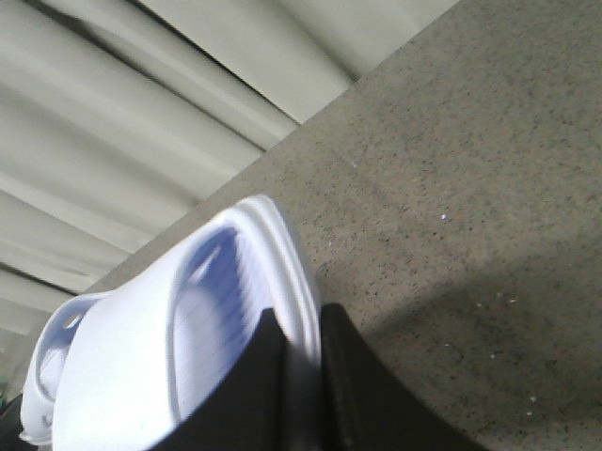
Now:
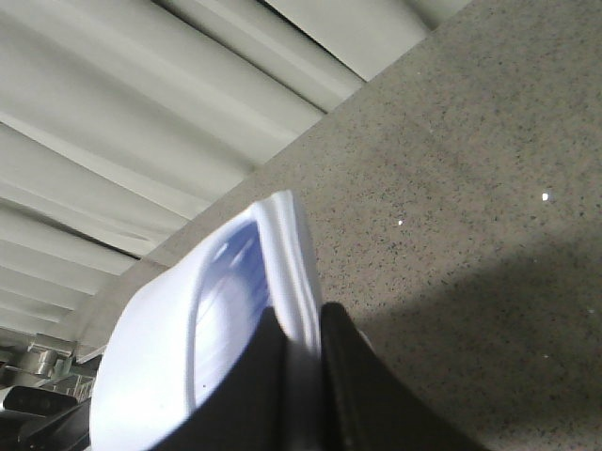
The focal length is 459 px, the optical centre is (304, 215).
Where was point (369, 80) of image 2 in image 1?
[302, 123]
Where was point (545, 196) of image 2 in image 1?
[443, 216]
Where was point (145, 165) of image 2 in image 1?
[88, 200]
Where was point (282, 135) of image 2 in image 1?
[224, 171]
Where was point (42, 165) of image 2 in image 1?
out of view
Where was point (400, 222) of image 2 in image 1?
[330, 243]
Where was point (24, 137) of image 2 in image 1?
out of view
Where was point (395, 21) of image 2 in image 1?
[323, 72]
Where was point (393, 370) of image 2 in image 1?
hidden
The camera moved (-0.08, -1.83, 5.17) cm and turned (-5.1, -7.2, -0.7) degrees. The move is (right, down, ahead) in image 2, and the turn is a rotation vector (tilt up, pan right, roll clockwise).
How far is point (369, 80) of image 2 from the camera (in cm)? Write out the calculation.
In image 1: (302, 123)
Lens distortion: small
Corrected for the turn = (302, 123) rotated by (5.1, 7.2, 0.7) degrees = (362, 79)
Parallax in x = 362 - 369 = -7 px, too small to triangulate
Depth by eye ≈ 57.6 cm
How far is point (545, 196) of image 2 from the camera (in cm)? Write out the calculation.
In image 1: (443, 216)
Lens distortion: small
Corrected for the turn = (443, 216) rotated by (5.1, 7.2, 0.7) degrees = (510, 176)
Parallax in x = 510 - 545 = -35 px
Pixels from centre = 510 - 304 = 206 px
Depth = (focal length · move right - pixels from centre · move ahead) / parallax = (459 · (-0.08) - 206 · 5.17) / (-35) = (-36.72 - 1065.02) / (-35) = -1101.74 / (-35) = 31.5 cm
